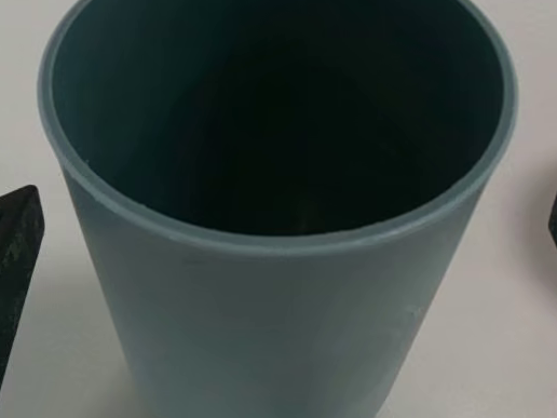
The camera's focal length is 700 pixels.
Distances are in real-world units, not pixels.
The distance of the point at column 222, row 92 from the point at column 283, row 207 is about 3.9 cm.
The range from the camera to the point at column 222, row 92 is 14.4 cm.
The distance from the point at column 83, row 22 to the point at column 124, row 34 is 1.2 cm.
